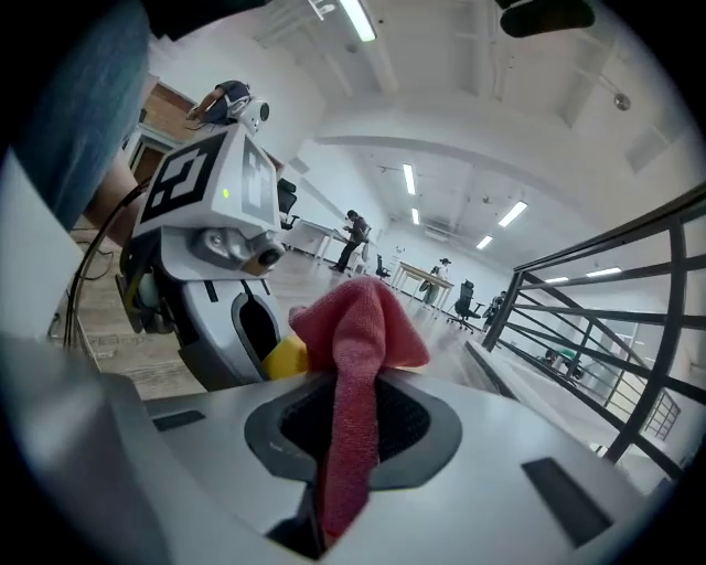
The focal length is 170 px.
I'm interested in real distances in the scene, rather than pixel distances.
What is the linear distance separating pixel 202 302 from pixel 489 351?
74.84 inches

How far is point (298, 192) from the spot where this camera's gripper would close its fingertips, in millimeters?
3625

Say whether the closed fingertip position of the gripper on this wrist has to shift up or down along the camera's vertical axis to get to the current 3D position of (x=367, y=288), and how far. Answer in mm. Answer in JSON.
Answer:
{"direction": "up", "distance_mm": 50}

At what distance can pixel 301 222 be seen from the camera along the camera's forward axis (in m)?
3.512

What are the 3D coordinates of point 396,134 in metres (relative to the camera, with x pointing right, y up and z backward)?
(0.539, 2.046, -1.807)

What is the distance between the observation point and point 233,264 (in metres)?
0.092

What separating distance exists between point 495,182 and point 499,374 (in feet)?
12.996

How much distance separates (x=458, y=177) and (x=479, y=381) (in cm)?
421.5

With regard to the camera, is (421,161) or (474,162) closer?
(474,162)

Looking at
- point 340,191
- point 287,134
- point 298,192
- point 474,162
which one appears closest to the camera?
point 474,162

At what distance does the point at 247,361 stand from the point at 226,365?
0.53 inches

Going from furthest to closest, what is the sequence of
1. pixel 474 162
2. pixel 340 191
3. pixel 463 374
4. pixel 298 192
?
1. pixel 340 191
2. pixel 298 192
3. pixel 474 162
4. pixel 463 374

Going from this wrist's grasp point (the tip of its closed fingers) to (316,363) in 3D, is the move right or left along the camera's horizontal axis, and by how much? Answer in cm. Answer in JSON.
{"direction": "left", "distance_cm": 2.0}

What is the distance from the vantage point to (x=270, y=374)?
10.4 centimetres

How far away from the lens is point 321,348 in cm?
9.8

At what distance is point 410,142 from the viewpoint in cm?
179.1

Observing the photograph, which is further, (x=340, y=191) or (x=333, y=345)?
(x=340, y=191)

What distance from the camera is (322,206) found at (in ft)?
12.270

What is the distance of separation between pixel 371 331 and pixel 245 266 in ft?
0.327

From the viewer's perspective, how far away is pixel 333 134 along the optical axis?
2.212 metres

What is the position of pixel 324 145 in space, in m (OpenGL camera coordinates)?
(-0.597, 2.534, -2.522)

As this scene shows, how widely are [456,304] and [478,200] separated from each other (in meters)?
2.798

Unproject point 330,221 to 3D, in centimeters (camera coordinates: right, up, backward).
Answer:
(-71.4, 163.5, -423.7)

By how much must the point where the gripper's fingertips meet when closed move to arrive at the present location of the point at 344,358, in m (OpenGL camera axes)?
(0.000, 0.013, 0.022)

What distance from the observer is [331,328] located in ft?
0.314

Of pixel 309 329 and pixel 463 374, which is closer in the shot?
pixel 309 329

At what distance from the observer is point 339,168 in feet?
11.201
